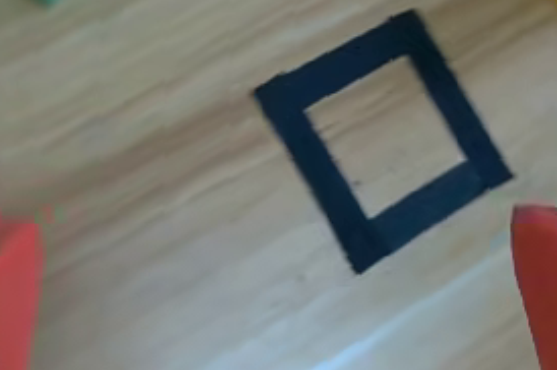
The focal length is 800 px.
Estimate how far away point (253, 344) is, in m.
0.369
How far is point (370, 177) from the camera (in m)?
0.395
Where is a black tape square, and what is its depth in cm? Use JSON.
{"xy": [366, 240], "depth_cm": 38.8}
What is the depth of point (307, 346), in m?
0.374
